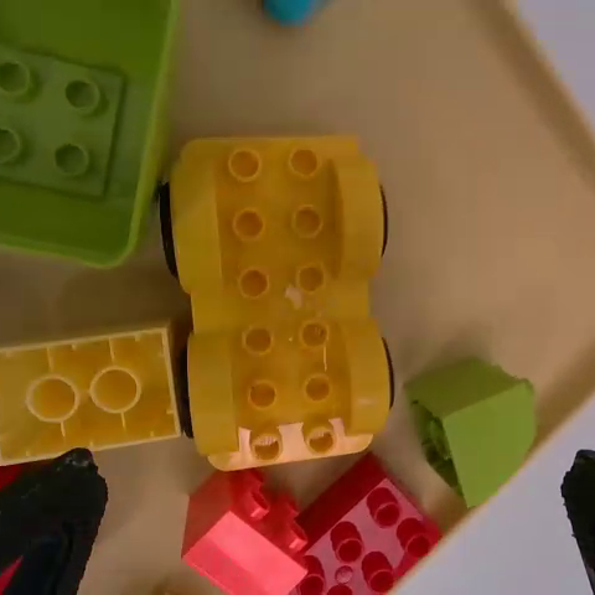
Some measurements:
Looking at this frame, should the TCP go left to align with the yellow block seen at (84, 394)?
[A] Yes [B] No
A
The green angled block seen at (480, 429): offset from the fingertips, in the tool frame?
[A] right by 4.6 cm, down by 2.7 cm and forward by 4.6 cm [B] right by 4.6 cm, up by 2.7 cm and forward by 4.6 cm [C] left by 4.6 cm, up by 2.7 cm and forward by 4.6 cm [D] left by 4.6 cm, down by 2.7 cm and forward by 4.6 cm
A
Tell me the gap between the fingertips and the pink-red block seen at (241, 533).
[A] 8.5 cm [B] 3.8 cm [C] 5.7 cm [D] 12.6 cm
C
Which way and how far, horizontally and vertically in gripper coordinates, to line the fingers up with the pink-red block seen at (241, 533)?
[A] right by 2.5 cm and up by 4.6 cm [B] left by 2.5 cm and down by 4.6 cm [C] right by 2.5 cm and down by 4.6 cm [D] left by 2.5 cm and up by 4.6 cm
B
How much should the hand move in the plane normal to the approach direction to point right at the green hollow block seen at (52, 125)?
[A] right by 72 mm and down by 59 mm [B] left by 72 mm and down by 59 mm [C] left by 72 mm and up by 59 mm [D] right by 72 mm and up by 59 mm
C
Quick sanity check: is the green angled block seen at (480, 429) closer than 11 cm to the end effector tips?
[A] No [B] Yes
B
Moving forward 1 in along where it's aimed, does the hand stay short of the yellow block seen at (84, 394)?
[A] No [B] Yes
B
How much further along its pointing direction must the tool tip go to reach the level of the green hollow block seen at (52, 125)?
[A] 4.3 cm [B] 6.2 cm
B
